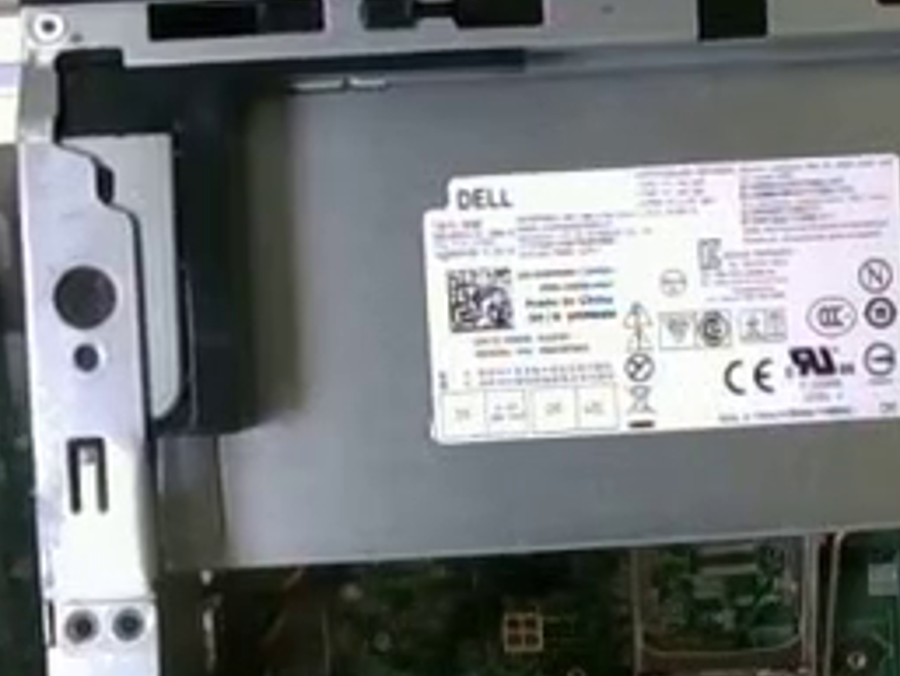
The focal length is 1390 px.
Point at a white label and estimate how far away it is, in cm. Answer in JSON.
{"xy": [698, 292], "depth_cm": 22.3}
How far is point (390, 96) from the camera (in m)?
0.222
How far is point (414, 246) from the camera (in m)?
0.223
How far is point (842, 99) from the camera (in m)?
0.223
